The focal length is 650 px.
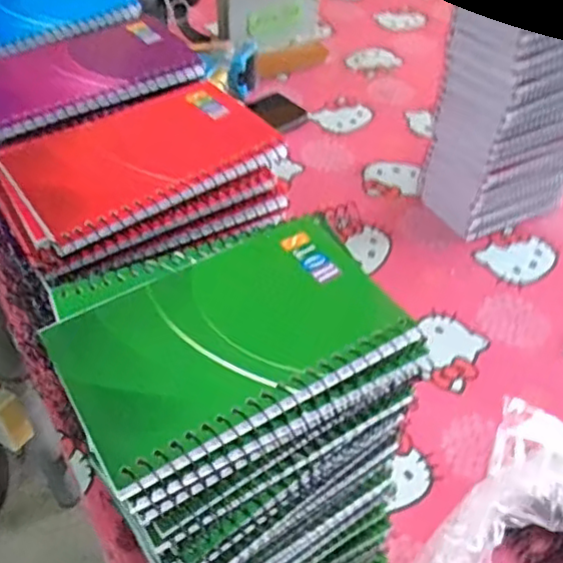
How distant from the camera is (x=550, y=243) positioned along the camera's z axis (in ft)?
2.334

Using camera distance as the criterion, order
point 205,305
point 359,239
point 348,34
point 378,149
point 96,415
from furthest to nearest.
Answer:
point 348,34 → point 378,149 → point 359,239 → point 205,305 → point 96,415

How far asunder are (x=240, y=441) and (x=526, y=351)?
1.458ft

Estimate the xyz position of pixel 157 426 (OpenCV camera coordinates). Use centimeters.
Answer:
(-4.7, 5.5, 24.4)

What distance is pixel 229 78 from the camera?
0.889 m

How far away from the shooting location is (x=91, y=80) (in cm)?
39.3

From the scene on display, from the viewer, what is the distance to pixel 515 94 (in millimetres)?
600

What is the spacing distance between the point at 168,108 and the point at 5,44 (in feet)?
0.478

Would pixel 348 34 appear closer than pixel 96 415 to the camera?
No

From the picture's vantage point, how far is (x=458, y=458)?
53.3 centimetres

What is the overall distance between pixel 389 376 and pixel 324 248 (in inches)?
2.57

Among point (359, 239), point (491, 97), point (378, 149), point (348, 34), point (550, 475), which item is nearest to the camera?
point (550, 475)

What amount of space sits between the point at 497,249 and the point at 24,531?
1.120 metres

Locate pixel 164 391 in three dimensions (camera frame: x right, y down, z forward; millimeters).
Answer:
(-46, 43, 253)

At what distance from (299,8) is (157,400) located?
2.800 ft

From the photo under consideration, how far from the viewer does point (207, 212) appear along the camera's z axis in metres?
0.337

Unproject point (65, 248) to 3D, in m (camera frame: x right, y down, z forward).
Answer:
(-0.101, -0.015, 0.300)

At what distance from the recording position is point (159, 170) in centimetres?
35.4

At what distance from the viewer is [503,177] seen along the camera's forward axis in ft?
2.192

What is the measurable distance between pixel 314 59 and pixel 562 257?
1.602ft

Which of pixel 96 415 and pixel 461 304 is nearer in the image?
pixel 96 415

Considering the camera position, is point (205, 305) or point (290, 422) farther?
point (205, 305)

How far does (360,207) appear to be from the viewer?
754 mm
